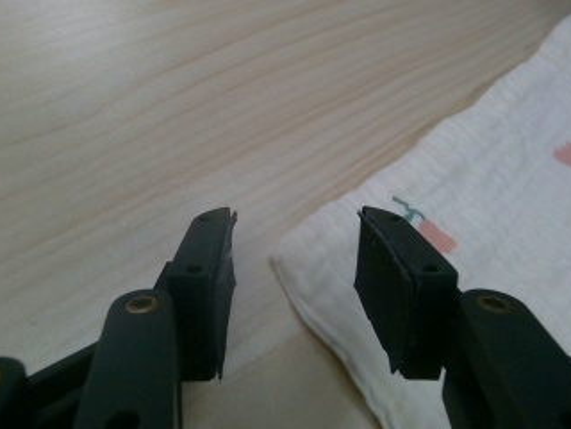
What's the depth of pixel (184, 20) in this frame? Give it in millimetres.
About 169 millimetres.
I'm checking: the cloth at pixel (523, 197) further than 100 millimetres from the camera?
Yep.
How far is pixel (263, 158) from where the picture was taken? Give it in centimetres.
About 15 centimetres.
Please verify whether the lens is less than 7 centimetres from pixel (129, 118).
Nope.
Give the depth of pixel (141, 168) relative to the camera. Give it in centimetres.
About 13 centimetres.
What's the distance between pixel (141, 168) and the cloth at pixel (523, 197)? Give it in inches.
About 6 inches.
